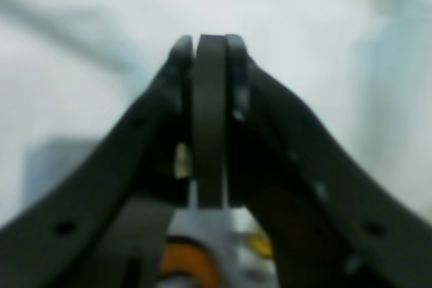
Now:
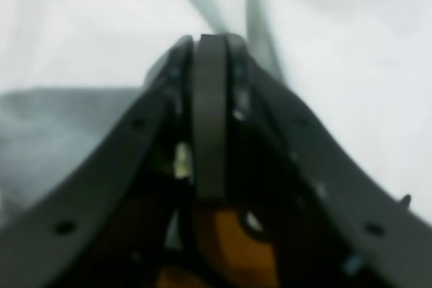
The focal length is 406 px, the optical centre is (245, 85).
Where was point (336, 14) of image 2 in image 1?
hidden
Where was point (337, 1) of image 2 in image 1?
hidden
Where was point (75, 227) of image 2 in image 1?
on the gripper
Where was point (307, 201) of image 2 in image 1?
on the gripper
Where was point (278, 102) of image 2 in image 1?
on the gripper
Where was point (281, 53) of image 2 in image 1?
hidden
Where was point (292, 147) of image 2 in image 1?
on the gripper
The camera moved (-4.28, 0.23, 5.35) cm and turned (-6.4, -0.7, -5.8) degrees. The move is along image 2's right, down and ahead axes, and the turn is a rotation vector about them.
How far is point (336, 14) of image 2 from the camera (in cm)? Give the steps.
In image 1: hidden, so can't triangulate
Depth ≈ 15.1 cm
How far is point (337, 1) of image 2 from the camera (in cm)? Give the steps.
In image 1: hidden, so can't triangulate
Depth ≈ 15.1 cm
